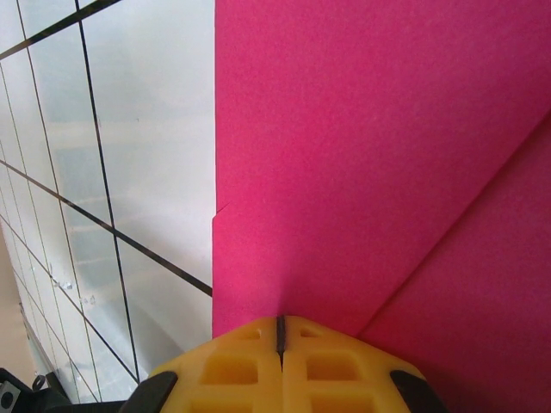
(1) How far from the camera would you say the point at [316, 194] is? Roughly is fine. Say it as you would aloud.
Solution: Seven centimetres
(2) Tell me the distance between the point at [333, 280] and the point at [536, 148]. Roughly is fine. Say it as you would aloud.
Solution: Five centimetres
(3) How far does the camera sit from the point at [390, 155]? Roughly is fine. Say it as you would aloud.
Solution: Six centimetres
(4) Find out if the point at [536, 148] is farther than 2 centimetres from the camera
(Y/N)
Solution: Y
